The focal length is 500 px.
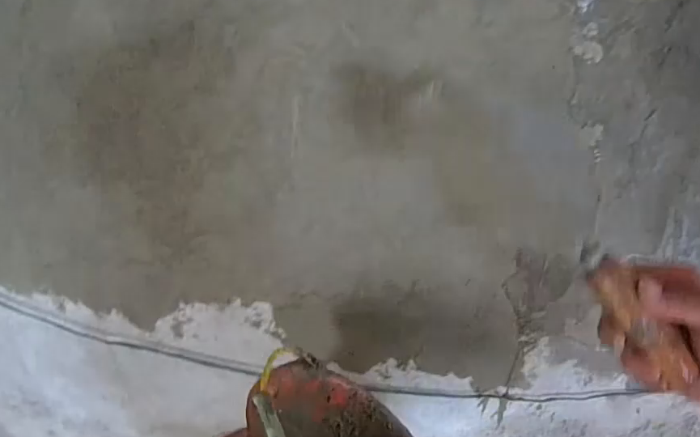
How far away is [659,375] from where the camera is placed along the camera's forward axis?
296mm

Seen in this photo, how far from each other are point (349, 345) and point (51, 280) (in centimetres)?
47.0

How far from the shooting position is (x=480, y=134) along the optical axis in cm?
51.2

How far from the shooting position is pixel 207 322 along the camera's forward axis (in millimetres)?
681

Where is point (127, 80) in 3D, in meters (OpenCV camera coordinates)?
(-0.247, -0.158, 0.501)

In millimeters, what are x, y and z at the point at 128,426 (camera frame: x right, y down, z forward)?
(-438, 382, 834)

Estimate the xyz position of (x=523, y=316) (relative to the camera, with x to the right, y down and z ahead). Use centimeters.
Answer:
(23.2, 12.9, 63.2)

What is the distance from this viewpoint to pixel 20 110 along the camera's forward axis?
1.687 feet

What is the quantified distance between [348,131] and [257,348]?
347 mm

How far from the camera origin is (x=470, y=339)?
2.180ft

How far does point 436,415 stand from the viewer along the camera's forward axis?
755 mm

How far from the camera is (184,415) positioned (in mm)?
807

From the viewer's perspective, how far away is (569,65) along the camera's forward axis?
0.46 m

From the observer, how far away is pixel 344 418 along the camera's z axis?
0.63 meters
